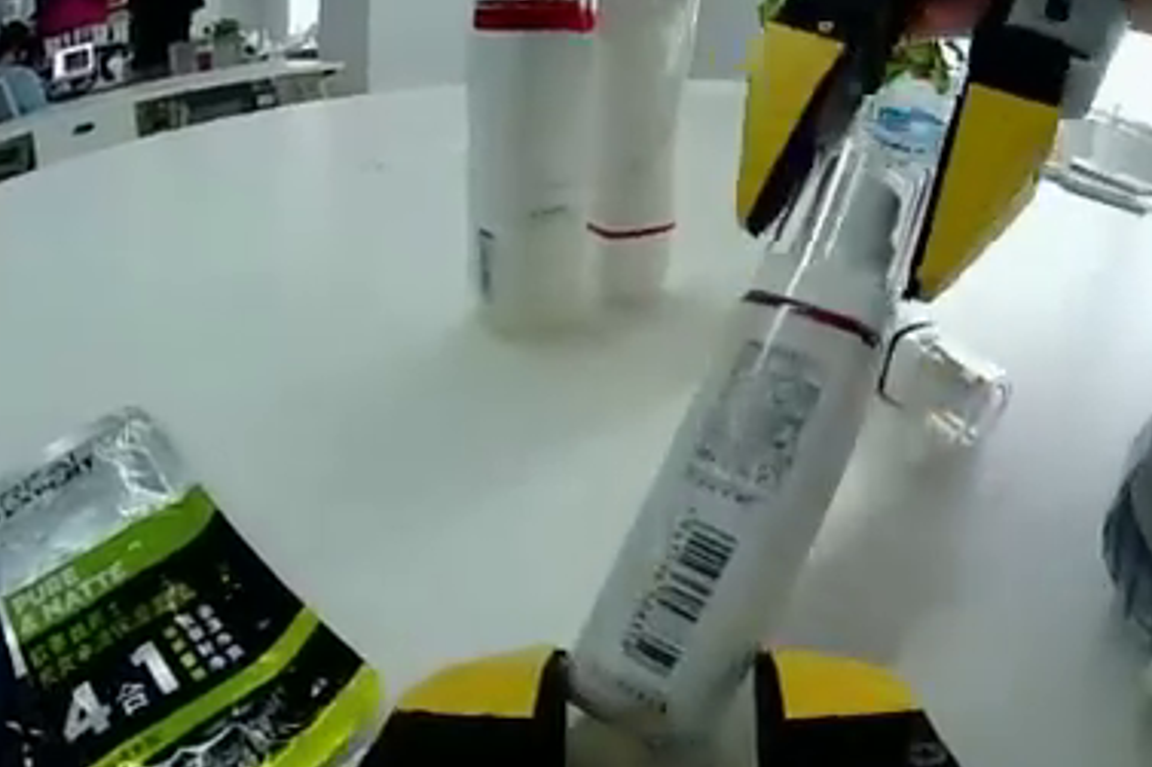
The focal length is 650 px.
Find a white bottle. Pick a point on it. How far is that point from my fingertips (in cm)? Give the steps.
Where the fingertips would meet: at (631, 601), depth ~ 12.4 cm
White bottle: at (722, 536), depth ~ 10.8 cm
Forward = object depth - fingertip depth = 10.8 - 12.4 = -1.6 cm
Right of the fingertips ~ 1.6 cm
Down from the fingertips ~ -1.9 cm
Distance = sqrt(forward**2 + right**2 + down**2) = sqrt((-1.6)**2 + 1.6**2 + (-1.9)**2) = 3.0 cm
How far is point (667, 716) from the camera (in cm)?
10.2
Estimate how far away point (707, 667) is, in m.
0.105
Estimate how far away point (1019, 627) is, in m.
0.140
